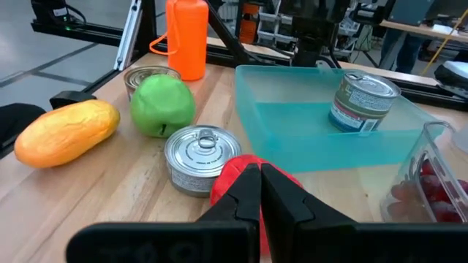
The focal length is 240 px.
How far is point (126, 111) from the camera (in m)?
0.355
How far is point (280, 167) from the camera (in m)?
0.285
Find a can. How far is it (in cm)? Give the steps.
Pixel: (202, 145)
Edge pixels: (174, 186), (218, 127)
Size in the image = sqrt((218 - 174)^2 + (186 - 127)^2) = 74 px
Physical size ≈ 8.8 cm
Distance from the camera = focal length * physical size / size in the image = 240 * 8.8 / 74 = 28.5 cm
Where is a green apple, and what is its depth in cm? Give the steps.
Pixel: (163, 101)
Edge pixels: (130, 105), (194, 105)
Size in the image = 194 - 130 = 64 px
Physical size ≈ 7.6 cm
Distance from the camera = focal length * physical size / size in the image = 240 * 7.6 / 64 = 28.5 cm
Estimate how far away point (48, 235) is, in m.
0.201
